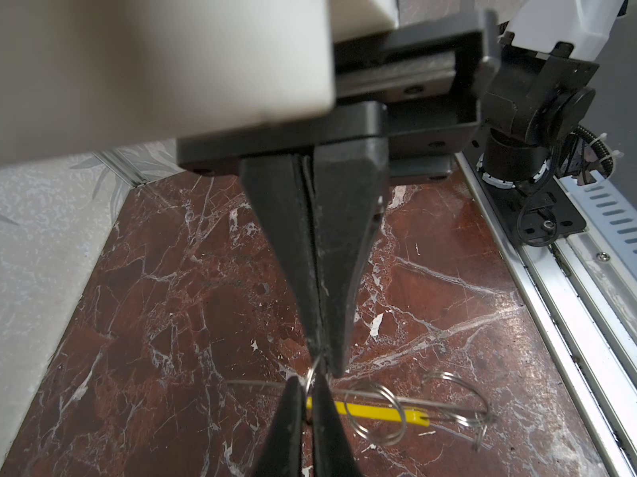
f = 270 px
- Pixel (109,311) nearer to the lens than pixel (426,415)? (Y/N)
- N
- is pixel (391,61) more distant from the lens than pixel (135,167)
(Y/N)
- N
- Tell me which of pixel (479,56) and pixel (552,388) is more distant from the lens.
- pixel (552,388)
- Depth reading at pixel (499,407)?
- 248 mm
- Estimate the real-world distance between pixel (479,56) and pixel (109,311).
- 593 mm
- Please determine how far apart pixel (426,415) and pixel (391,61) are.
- 286 mm
